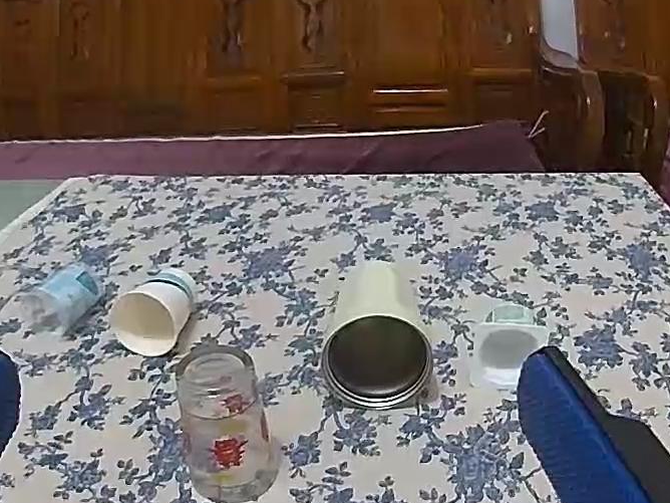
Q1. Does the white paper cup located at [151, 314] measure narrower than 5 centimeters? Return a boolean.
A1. False

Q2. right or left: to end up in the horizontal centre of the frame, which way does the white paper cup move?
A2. Right

